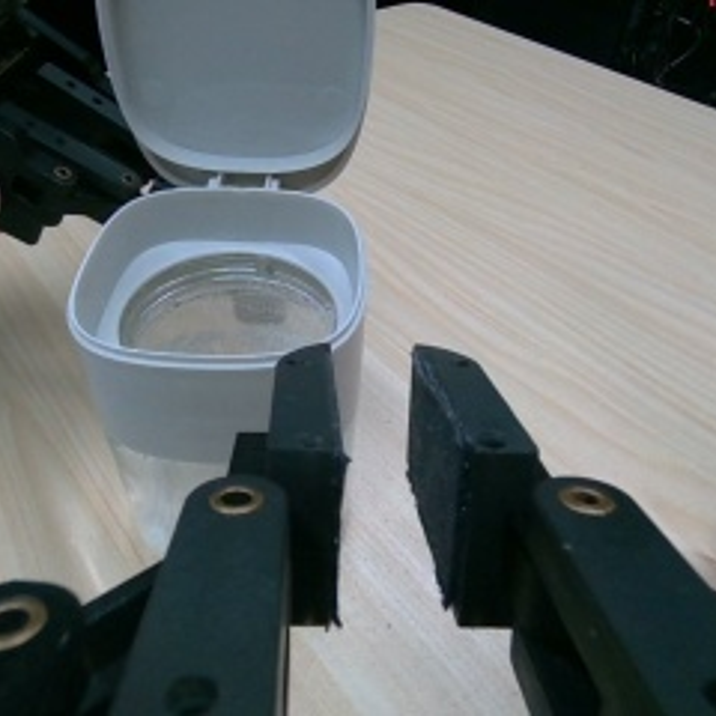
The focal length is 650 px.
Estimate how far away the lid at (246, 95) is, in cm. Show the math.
True span ≈ 7.6 cm
Endpoints: (117, 95), (365, 95)
Span in pixels = 365 − 117 = 248 px
Depth = focal length × true span ÷ span in pixels = 650 × 7.6 ÷ 248 = 19.9 cm
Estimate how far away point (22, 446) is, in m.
0.256
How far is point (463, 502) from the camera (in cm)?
7.8
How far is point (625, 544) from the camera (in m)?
0.064
